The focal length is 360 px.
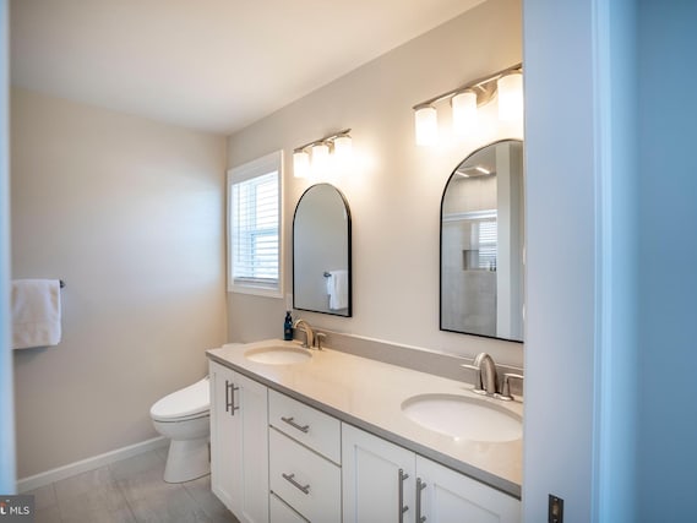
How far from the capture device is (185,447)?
2.32 m

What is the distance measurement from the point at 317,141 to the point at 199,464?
2186mm

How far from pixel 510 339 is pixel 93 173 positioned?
2703 millimetres

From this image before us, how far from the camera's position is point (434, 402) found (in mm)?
1405

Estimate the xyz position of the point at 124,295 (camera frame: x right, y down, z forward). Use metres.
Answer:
(-1.59, 0.24, 2.54)

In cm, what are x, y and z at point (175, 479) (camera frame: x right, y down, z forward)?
(-109, 137, 226)

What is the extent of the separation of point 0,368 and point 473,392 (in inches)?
55.3

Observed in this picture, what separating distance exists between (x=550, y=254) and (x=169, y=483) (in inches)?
101

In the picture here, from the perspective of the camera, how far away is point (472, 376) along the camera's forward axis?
1.48 metres

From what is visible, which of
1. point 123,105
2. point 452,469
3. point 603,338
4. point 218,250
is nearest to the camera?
point 603,338

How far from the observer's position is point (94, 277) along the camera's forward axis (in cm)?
242

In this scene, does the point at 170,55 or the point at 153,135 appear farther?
the point at 153,135

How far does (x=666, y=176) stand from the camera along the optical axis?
2.48 feet

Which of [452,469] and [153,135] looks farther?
[153,135]

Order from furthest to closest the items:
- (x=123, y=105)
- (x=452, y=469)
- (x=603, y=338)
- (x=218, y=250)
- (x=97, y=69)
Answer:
(x=218, y=250)
(x=123, y=105)
(x=97, y=69)
(x=452, y=469)
(x=603, y=338)

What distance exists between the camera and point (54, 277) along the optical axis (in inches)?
89.2

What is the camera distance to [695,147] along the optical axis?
728 mm

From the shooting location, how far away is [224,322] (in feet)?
10.1

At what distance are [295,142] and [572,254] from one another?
201cm

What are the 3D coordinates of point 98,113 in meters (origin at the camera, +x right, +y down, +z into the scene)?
(-1.71, -1.01, 2.45)

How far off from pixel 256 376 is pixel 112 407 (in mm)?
1570

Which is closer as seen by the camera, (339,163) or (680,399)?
(680,399)

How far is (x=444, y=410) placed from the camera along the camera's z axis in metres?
1.39
